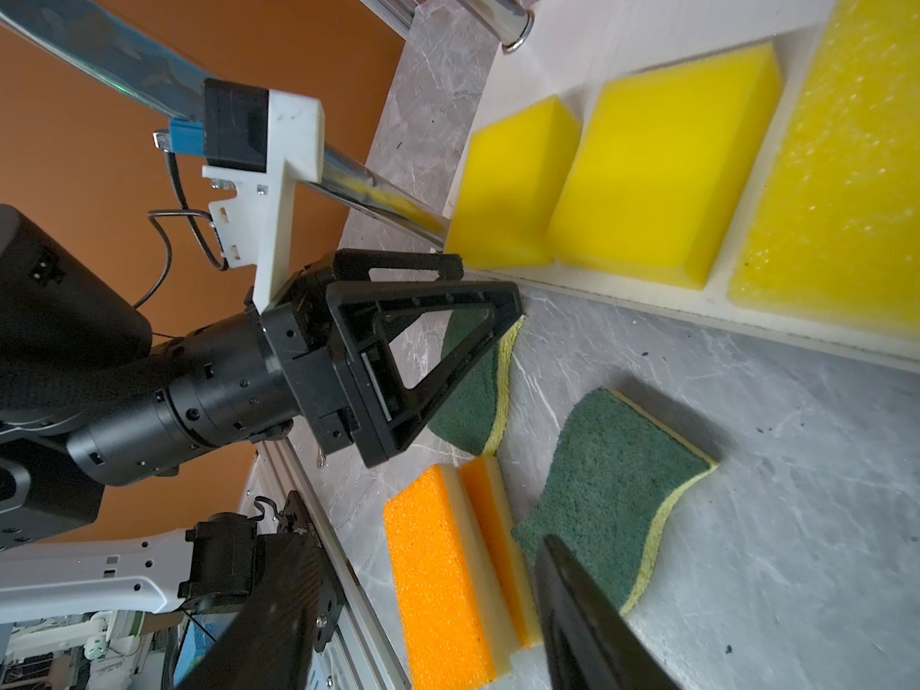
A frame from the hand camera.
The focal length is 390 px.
1. Measuring horizontal pixel position from the image's left edge, is the orange-topped sponge at pixel (459, 631) nearer to that edge than the wavy green-topped foam sponge at pixel (624, 468)?
1) no 2) yes
2
2. If the picture were rotated 90 degrees to the left, would the wavy green-topped foam sponge at pixel (624, 468) sit above or below the orange-topped sponge at pixel (459, 631)?
1) below 2) above
2
